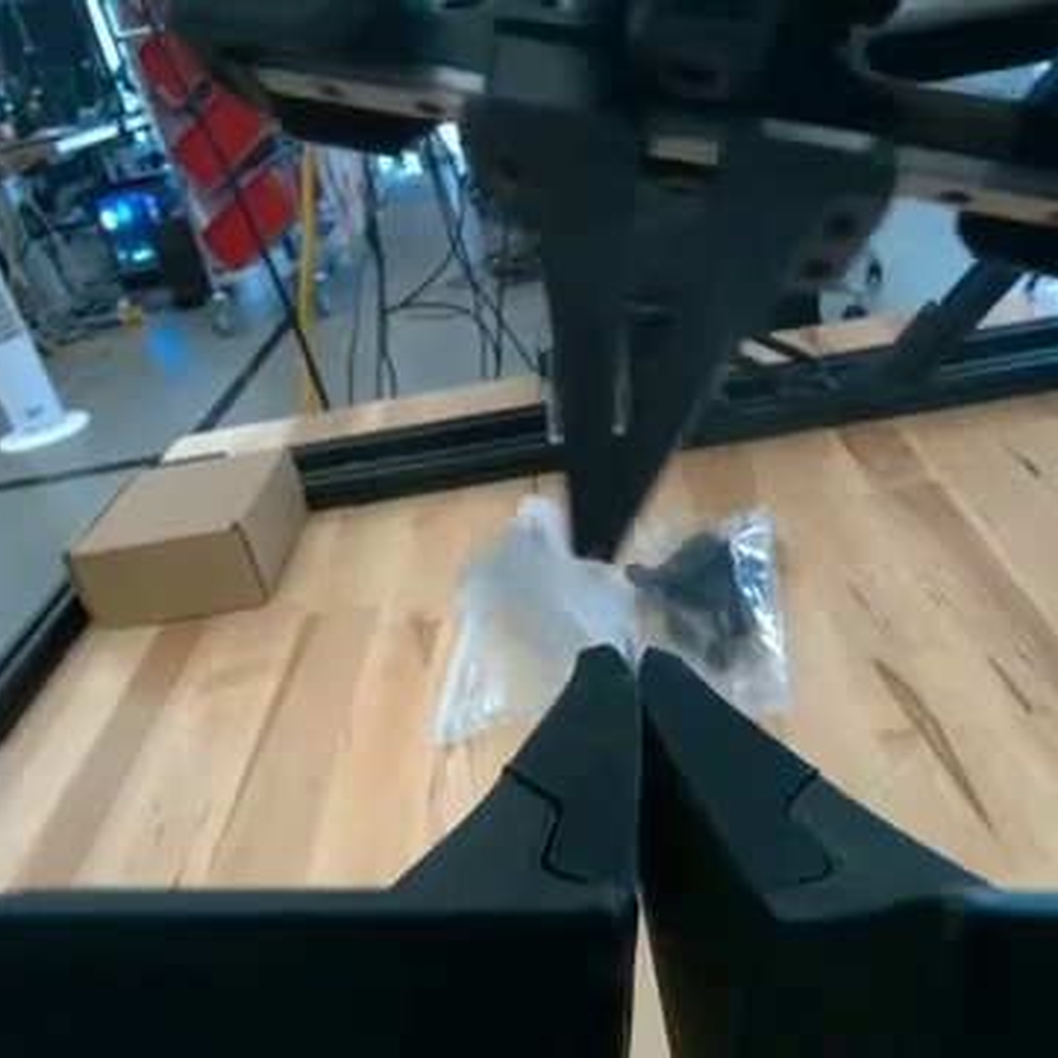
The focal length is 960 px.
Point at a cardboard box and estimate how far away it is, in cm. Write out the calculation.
Pixel: (177, 556)
Opposite edges: (69, 559), (304, 520)
Size in the image = sqrt((304 - 69)^2 + (559 - 520)^2) = 238 px
Physical size ≈ 13.4 cm
Depth = focal length * physical size / size in the image = 960 * 13.4 / 238 = 54.1 cm
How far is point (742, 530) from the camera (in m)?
0.497
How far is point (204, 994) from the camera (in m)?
0.035
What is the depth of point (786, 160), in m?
0.152
